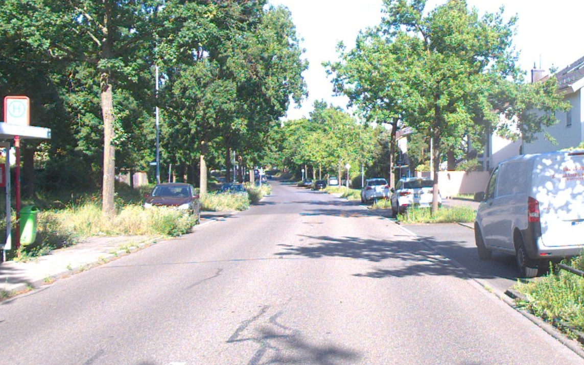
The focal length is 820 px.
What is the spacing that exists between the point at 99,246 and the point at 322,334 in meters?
13.0

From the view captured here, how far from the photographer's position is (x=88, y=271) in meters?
15.9

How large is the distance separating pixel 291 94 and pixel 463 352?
131ft

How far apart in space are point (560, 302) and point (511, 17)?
21163mm

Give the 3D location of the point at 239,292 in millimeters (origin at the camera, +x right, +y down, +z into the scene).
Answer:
(-695, 1423, 11299)

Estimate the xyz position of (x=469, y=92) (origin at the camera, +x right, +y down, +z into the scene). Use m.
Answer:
(5.94, -2.88, 27.32)

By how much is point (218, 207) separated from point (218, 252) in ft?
87.0

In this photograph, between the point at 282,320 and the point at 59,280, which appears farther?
the point at 59,280

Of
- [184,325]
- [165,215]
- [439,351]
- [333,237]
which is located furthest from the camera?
[165,215]

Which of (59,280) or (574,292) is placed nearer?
(574,292)

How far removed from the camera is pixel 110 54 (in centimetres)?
2548

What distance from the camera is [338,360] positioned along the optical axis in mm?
7060

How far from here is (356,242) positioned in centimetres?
2038

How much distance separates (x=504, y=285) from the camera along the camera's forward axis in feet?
39.0

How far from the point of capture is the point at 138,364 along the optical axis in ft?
23.2

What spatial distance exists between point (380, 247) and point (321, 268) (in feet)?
15.1

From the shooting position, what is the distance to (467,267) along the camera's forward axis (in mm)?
14510

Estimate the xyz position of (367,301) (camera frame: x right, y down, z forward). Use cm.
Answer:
(95, 144, 1037)

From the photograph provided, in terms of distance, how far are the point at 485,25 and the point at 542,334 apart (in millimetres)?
20338

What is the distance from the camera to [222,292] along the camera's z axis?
1147 cm

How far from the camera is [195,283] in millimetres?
12866

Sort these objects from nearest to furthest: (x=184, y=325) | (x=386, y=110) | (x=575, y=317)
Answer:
(x=575, y=317) < (x=184, y=325) < (x=386, y=110)

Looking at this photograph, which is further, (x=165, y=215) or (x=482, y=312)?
(x=165, y=215)
